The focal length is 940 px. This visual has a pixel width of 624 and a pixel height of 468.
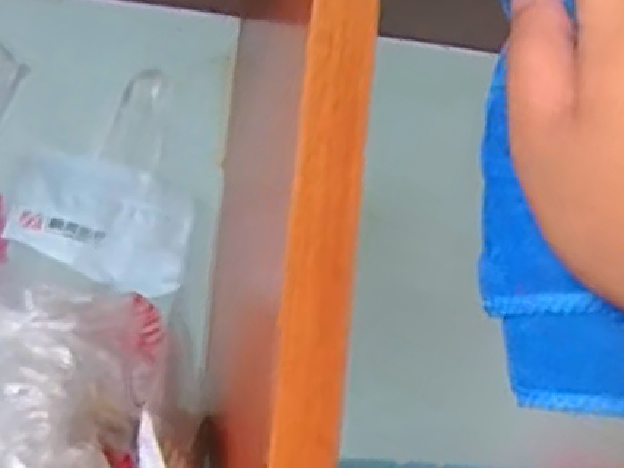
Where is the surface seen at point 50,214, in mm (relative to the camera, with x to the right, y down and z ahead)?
(-118, -9, 434)

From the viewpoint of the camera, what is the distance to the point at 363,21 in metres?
0.285

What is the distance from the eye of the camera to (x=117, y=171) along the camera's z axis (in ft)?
1.494

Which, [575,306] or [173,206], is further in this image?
[173,206]

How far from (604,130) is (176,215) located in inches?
10.94

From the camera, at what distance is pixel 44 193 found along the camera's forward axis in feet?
1.457

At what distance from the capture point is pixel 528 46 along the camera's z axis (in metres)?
0.257

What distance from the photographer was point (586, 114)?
0.226 meters

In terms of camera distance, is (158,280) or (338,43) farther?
(158,280)

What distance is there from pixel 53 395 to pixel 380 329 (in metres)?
0.235

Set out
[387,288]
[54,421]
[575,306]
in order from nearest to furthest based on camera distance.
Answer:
[575,306] → [54,421] → [387,288]

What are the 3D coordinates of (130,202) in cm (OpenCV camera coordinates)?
(-8.6, -1.5, 45.3)

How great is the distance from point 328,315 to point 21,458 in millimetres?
115

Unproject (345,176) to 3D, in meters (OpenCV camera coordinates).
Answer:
(0.011, -0.018, 0.291)

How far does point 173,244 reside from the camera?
18.11 inches

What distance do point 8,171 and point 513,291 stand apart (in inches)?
10.95

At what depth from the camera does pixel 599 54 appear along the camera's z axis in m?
0.223

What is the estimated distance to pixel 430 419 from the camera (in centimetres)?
55.2

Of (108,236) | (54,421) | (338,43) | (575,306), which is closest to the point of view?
(575,306)

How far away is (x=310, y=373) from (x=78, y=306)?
129 millimetres

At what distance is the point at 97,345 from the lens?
37.2 centimetres

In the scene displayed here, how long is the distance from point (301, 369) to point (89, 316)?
124mm
